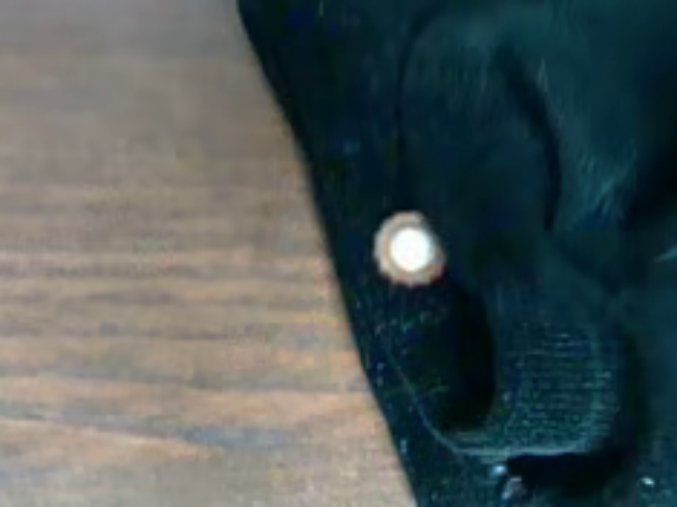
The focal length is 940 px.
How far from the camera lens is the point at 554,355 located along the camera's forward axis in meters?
0.291

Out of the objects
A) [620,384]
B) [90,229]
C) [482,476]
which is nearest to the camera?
[620,384]

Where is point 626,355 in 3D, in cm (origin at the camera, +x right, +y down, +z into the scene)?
(9.2, 3.3, 28.8)

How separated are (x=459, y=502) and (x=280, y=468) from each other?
61mm

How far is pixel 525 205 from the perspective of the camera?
0.308 m

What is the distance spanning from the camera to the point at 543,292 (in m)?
0.296

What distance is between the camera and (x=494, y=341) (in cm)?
30.1

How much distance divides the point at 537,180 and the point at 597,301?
0.047 m

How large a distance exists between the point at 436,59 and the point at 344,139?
4.2cm

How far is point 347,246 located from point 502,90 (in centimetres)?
7.6

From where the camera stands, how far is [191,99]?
355 mm

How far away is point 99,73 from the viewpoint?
355 millimetres

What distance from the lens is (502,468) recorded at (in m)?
0.313

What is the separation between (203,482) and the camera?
1.044 feet

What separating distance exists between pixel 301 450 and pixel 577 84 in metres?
0.156

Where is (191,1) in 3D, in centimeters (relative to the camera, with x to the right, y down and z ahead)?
(-5.1, -9.2, 36.6)

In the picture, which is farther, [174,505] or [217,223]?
[217,223]

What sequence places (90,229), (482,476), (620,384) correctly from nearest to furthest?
(620,384) → (482,476) → (90,229)

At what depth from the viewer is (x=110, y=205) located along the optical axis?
341 millimetres

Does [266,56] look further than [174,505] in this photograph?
Yes

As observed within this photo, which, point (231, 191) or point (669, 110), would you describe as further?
point (231, 191)

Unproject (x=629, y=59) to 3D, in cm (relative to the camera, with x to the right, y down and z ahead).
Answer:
(10.3, -6.9, 32.1)

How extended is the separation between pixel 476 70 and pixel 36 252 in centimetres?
15.7
